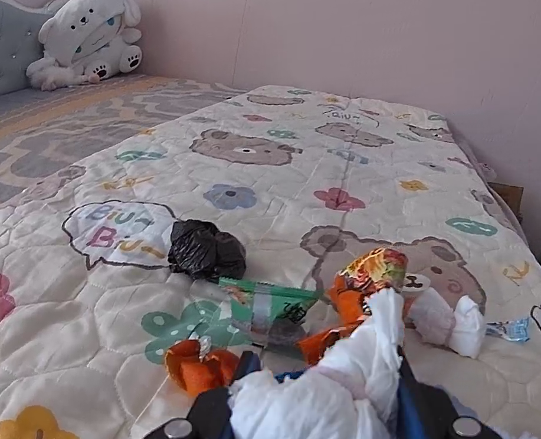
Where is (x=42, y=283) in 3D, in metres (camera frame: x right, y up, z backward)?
(-0.234, -0.054, -0.312)

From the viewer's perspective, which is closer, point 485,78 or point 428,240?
point 428,240

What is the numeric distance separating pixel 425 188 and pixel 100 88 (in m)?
1.56

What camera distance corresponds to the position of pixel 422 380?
25.9 cm

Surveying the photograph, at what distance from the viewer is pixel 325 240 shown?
0.45m

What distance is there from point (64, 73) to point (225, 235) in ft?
5.91

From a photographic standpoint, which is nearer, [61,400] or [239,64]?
[61,400]

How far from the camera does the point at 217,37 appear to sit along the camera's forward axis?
1.74 meters

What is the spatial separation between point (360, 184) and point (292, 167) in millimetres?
133

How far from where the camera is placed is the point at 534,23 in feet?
3.73

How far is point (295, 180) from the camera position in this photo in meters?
0.64

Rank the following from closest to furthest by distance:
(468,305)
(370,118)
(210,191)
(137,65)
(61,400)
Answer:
(61,400) → (468,305) → (210,191) → (370,118) → (137,65)

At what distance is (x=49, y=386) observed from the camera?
20.9 centimetres

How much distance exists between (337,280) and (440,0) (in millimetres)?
1585

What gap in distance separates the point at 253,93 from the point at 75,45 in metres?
1.06

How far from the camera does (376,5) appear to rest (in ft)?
4.62

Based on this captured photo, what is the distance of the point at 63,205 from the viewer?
0.46 meters

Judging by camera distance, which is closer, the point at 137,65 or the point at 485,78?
the point at 485,78

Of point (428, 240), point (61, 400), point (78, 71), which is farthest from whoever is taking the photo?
point (78, 71)

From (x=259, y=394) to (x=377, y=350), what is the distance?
3.6 cm

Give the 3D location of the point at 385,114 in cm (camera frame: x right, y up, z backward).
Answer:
(47.6, 46.1, -145.4)

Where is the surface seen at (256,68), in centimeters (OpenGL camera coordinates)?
(-9.0, 77.5, -174.0)

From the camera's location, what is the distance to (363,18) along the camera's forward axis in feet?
4.77
